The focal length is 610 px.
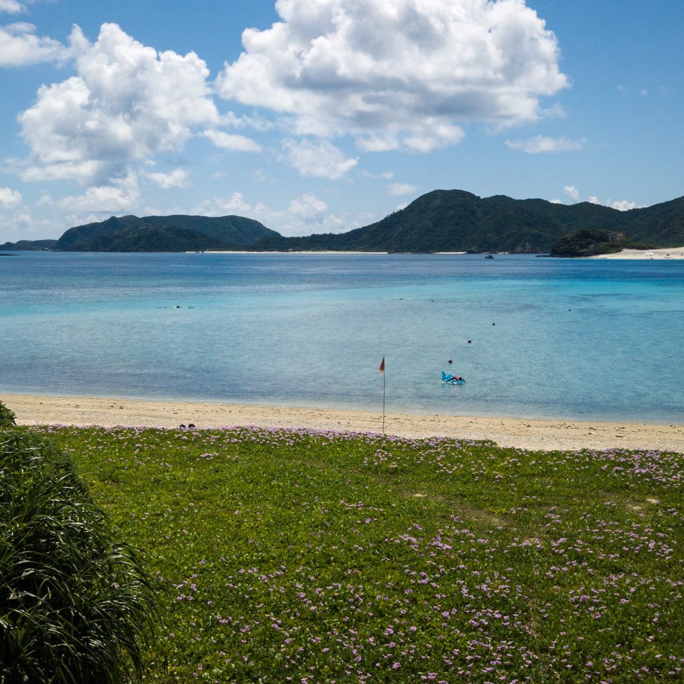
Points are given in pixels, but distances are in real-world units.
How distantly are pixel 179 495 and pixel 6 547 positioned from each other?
10112mm

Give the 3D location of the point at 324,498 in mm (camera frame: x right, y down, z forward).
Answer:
(-491, 4372, 17050)

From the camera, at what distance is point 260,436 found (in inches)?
928

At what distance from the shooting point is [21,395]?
36777 millimetres

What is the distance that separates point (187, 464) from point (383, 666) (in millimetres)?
11818

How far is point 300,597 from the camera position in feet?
38.0

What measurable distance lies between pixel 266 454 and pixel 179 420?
9.20 m

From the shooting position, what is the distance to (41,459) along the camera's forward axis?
9.49 meters

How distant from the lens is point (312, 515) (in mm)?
15603

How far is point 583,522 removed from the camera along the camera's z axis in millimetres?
15545

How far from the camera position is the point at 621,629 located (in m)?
10.9

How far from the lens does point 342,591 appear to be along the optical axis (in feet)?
39.0

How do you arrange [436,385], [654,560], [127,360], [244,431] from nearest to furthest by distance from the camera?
1. [654,560]
2. [244,431]
3. [436,385]
4. [127,360]

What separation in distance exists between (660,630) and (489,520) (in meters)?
5.32

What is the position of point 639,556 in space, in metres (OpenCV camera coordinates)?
(6.62, 4.79, 13.67)

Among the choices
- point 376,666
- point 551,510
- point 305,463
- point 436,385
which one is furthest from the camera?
point 436,385

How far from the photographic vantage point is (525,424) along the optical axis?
3022 centimetres

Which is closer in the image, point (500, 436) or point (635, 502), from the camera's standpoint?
point (635, 502)

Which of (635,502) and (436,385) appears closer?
(635,502)

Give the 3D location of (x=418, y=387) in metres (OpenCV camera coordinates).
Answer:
(4.96, 2.97, 39.82)

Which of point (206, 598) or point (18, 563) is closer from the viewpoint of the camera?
point (18, 563)

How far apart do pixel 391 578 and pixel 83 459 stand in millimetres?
12295

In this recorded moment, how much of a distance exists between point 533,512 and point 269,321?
198 ft
